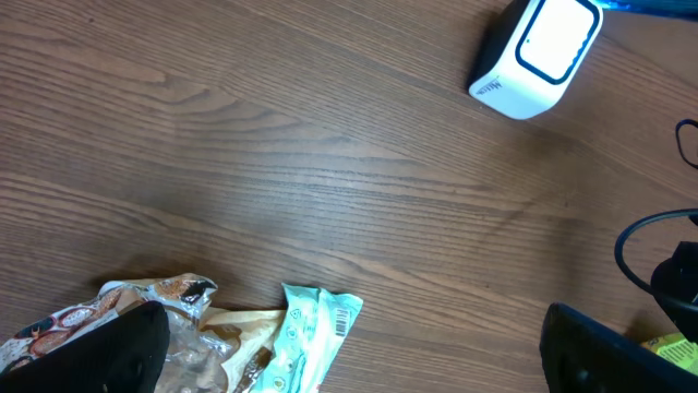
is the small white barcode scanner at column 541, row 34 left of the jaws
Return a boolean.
False
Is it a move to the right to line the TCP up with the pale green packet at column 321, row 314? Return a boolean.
False
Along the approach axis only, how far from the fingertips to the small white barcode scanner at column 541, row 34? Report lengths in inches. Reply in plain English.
Moving straight along its axis, the tool tip reaches the level of the small white barcode scanner at column 541, row 34 after 13.0 in.
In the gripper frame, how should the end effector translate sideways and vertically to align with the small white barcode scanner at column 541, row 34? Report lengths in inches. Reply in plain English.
The sideways and vertical offset from the gripper's axis to the small white barcode scanner at column 541, row 34 is 7.7 in right and 2.5 in up.
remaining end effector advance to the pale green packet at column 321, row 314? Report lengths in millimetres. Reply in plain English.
The approach-axis offset between the TCP and the pale green packet at column 321, row 314 is 174 mm.
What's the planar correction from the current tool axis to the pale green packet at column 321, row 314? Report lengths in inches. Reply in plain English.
To center the pale green packet at column 321, row 314 on the tool axis, the gripper moves 1.1 in left and 6.6 in down.
